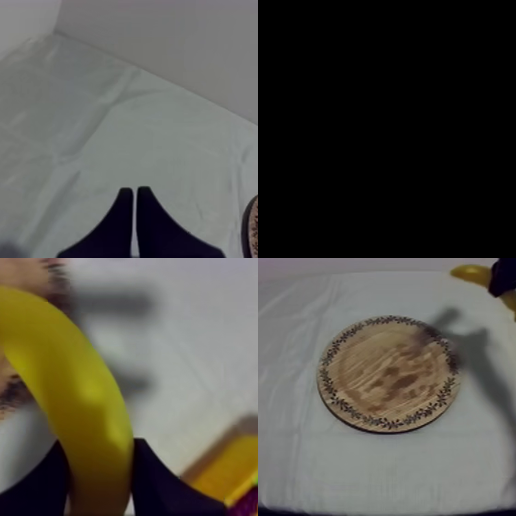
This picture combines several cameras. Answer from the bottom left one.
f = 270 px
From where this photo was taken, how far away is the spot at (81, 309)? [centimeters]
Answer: ~29.7 cm
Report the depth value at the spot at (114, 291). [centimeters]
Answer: ~30.4 cm
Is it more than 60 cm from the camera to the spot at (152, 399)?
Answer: no
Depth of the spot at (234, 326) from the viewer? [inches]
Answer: ~13.7 in
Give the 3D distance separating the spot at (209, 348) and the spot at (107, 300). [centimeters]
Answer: ~14.7 cm
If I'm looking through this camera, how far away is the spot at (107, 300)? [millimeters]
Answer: ~303 mm
